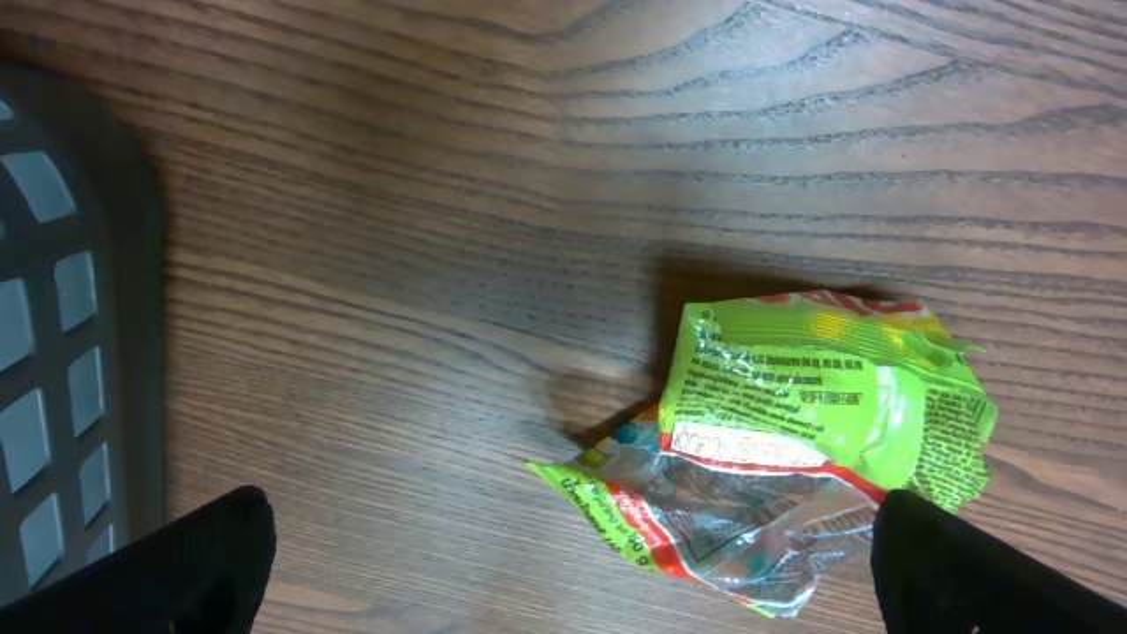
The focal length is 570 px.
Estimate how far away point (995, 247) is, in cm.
19.1
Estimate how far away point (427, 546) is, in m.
0.265
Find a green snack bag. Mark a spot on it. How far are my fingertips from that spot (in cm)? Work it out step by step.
Where the fingertips would meet: at (560, 521), depth: about 9.5 cm
Green snack bag: at (802, 439), depth: about 16.9 cm
Ahead = object depth - fingertip depth = 16.9 - 9.5 = 7.4 cm
Right of the fingertips: about 7.1 cm
Down from the fingertips: about 0.2 cm
Straight-line distance = sqrt(ahead^2 + right^2 + down^2) = sqrt(7.4^2 + 7.1^2 + 0.2^2) = 10.3 cm
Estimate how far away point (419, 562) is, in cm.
26.9
